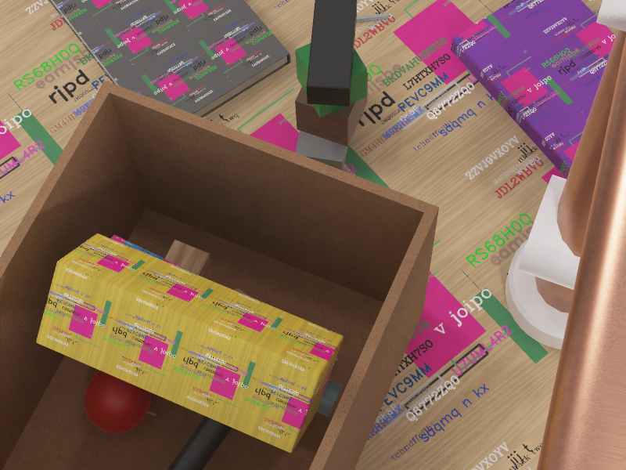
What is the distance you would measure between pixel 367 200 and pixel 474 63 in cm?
32.9

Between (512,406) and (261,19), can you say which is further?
(261,19)

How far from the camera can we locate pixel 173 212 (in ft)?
4.070

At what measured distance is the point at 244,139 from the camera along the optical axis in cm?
104.3

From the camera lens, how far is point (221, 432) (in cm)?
107.8

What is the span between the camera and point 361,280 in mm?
1190

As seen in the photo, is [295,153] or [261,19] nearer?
[295,153]

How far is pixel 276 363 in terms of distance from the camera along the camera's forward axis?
0.930m

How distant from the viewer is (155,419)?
1.169 m

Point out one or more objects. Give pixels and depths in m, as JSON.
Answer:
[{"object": "block", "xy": [332, 52], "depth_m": 1.146}]

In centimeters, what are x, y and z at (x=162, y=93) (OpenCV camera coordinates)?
(-15.3, -14.4, 129.9)

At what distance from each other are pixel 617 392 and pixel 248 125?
0.652 meters

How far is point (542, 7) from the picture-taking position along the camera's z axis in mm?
1329

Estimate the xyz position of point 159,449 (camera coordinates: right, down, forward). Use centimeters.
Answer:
(-13.9, 19.4, 115.7)

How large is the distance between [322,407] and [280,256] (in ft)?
0.594

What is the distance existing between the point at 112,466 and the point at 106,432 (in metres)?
0.033

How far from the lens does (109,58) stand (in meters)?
1.319
